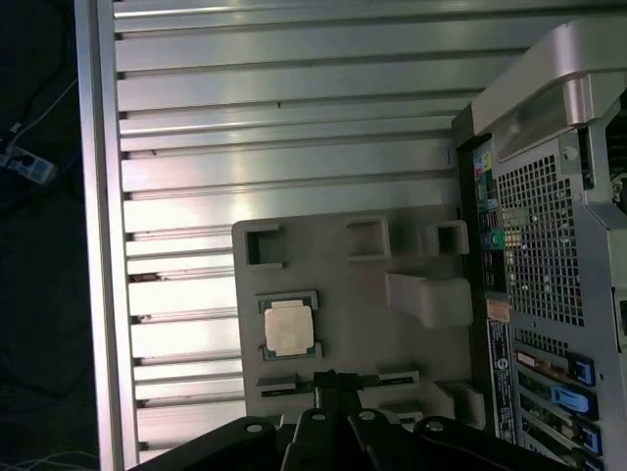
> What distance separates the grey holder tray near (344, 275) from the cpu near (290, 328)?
About 0.070 m, straight-line.
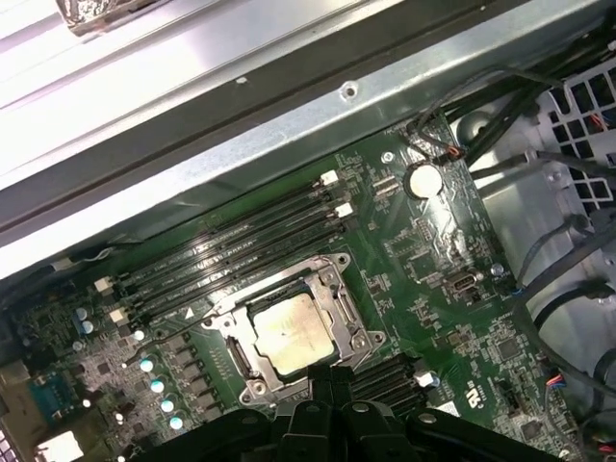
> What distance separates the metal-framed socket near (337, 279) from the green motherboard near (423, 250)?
About 0.060 m, straight-line.
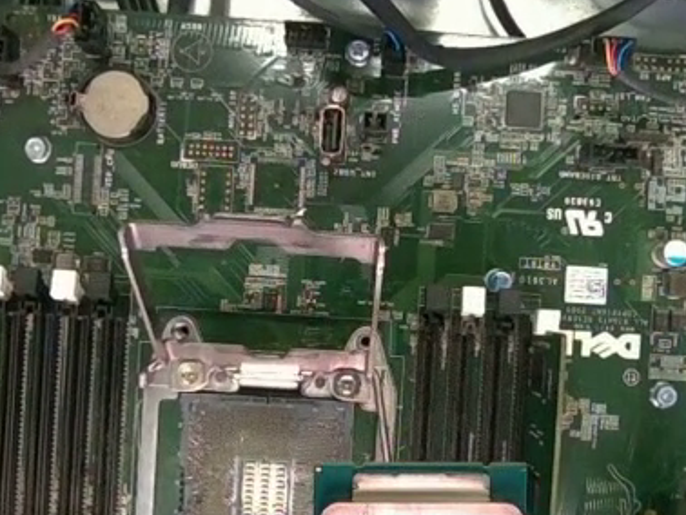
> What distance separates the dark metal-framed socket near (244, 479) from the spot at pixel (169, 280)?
About 0.065 m, straight-line.
